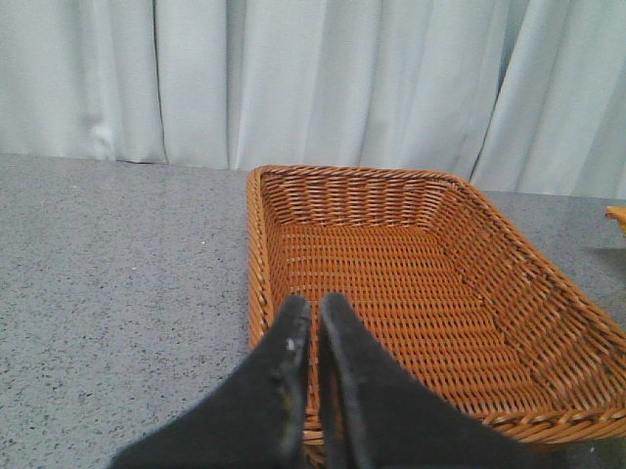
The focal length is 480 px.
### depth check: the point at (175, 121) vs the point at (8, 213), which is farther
the point at (175, 121)

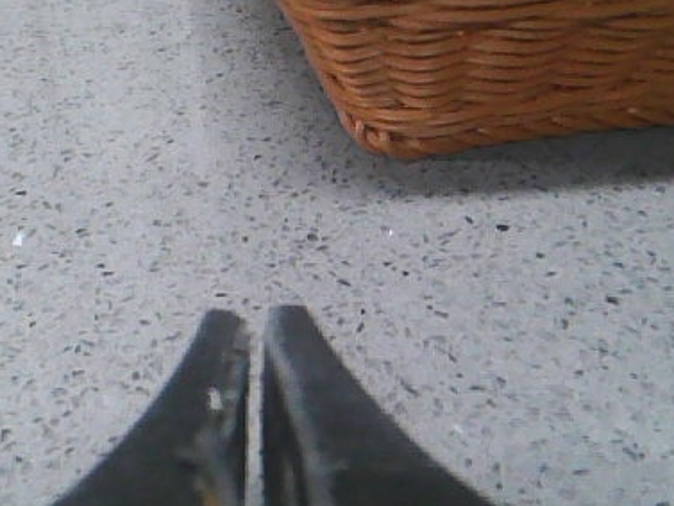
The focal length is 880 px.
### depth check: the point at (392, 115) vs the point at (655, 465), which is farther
the point at (392, 115)

